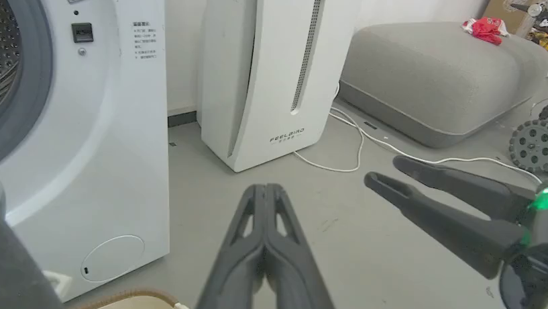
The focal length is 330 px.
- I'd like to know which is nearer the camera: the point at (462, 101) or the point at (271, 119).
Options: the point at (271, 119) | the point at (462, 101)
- the point at (271, 119)
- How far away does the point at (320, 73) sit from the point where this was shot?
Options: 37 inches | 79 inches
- 37 inches
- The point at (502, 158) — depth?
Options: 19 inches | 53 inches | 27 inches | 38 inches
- 53 inches
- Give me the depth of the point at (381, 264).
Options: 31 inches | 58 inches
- 31 inches
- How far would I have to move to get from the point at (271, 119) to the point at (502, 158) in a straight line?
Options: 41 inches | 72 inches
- 41 inches
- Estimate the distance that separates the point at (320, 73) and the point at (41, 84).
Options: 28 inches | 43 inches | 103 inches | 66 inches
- 28 inches
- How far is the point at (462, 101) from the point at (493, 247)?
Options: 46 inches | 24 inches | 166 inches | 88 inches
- 46 inches
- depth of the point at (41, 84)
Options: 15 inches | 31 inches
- 15 inches
